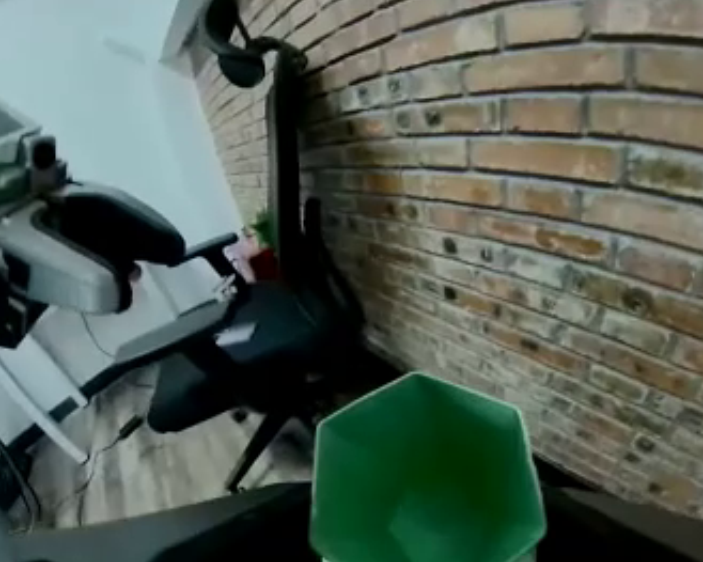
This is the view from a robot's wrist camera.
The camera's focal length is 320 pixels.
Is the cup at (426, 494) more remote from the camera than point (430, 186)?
No.
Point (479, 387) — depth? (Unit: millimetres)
Roughly 749 millimetres.
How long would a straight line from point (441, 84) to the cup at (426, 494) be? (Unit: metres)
Roughly 0.567 metres.
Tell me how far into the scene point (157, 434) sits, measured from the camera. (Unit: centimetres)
Roughly 130.5 centimetres.
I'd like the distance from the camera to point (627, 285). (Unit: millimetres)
Roughly 349 millimetres.
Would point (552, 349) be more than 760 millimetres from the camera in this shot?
No.
